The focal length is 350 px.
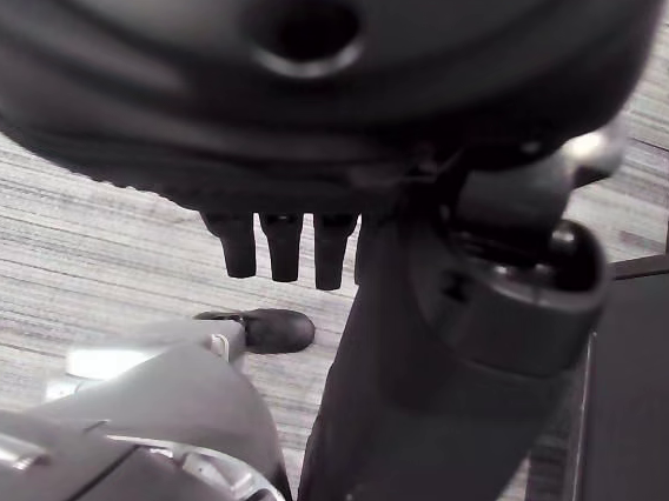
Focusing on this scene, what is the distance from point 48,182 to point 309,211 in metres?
0.682

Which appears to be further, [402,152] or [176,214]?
[176,214]

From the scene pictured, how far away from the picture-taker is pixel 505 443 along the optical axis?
0.213 feet

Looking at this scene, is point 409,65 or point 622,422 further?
point 622,422

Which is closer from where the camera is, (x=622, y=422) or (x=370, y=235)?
(x=370, y=235)

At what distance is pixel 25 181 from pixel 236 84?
0.709 metres

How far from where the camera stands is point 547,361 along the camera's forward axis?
5.4 centimetres

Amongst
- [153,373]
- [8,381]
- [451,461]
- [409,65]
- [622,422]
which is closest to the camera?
[409,65]

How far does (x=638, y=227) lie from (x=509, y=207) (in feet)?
3.117

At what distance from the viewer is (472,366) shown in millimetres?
57

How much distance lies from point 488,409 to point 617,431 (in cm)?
37.0

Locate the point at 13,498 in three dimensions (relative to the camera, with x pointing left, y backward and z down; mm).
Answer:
(76, -77, 59)

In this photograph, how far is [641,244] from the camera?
764 millimetres

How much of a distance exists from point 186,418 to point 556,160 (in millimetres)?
161

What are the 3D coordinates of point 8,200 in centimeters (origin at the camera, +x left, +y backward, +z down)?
(51.6, -55.0, -7.9)

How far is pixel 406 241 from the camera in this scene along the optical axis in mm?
61

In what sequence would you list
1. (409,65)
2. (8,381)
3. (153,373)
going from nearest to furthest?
1. (409,65)
2. (153,373)
3. (8,381)

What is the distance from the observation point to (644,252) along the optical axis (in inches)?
29.98

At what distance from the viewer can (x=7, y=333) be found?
51.4cm

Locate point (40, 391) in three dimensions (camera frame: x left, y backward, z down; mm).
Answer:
(443, -509, 212)

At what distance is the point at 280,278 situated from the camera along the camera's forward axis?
16.3cm

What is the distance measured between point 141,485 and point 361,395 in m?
0.076

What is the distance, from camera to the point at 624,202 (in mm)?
781
